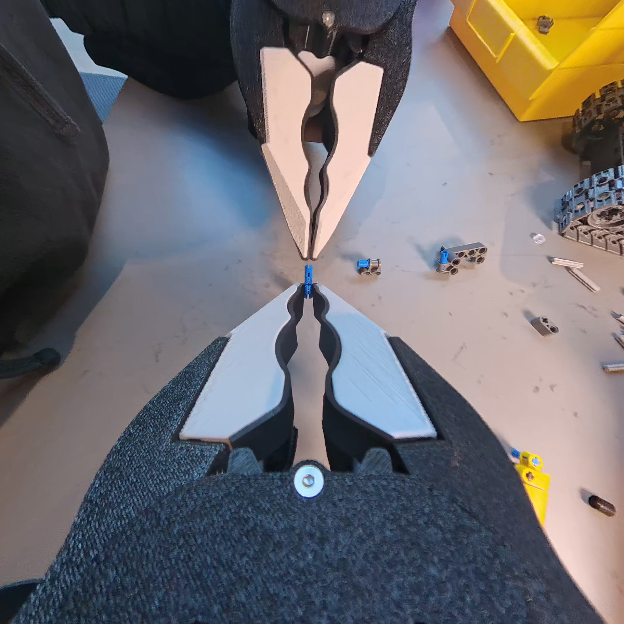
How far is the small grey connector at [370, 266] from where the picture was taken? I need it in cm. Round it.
Roughly 19 cm
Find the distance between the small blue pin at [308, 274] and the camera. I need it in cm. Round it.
Roughly 15 cm
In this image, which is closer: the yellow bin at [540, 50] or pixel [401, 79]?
Pixel [401, 79]
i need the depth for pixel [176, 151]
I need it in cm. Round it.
Roughly 23 cm
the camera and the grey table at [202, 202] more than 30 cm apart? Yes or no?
No
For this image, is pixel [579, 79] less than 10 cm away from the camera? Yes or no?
No
